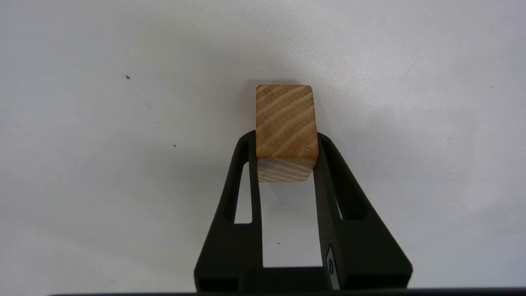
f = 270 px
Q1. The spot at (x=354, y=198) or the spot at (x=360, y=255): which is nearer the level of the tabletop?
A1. the spot at (x=354, y=198)

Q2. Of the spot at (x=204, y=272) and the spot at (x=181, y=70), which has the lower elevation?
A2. the spot at (x=181, y=70)

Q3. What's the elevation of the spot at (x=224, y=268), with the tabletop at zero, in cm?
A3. around 7.7 cm

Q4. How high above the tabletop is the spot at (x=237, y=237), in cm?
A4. around 6.7 cm

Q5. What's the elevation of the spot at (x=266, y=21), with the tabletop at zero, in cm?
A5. around 0.0 cm

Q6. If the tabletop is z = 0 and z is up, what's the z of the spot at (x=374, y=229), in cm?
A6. around 6.9 cm

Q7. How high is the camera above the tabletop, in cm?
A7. around 12.9 cm

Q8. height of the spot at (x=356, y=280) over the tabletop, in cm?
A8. around 8.2 cm

